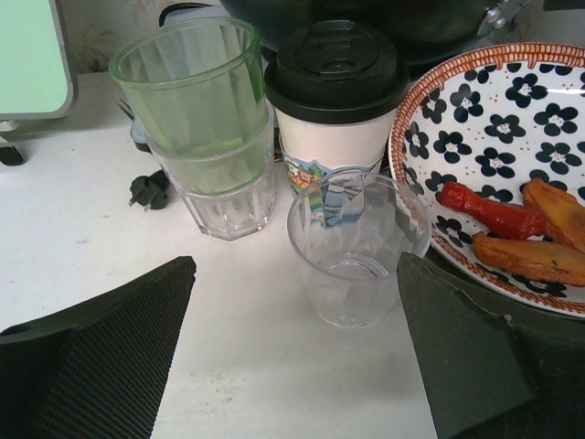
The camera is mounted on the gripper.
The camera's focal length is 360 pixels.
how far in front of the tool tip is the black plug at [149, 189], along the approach 123 mm more.
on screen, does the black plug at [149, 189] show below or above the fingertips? The black plug at [149, 189] appears above the fingertips in the photo.
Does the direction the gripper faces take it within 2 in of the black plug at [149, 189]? No
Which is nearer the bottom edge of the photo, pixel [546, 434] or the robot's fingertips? Pixel [546, 434] is nearer the bottom of the photo than the robot's fingertips.
